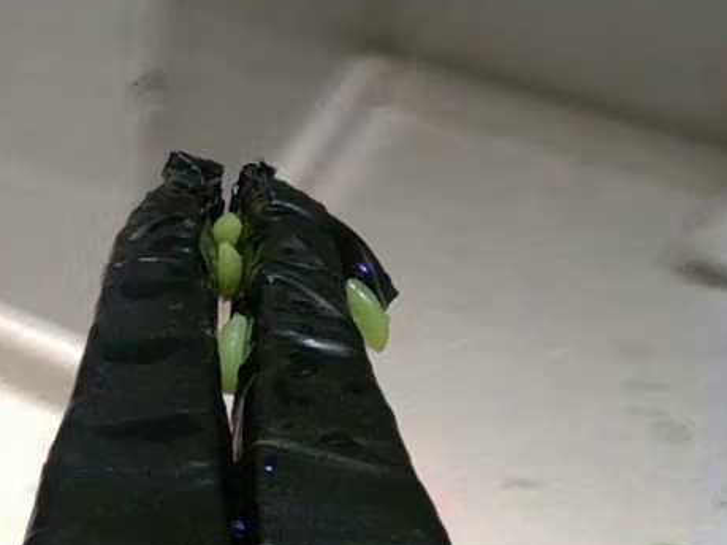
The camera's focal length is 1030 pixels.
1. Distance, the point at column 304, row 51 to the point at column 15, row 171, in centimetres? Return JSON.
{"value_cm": 23.4}
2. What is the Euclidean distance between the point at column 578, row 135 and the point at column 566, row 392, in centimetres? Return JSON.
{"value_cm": 26.4}
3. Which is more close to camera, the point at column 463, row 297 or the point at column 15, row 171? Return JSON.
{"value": "point at column 15, row 171"}
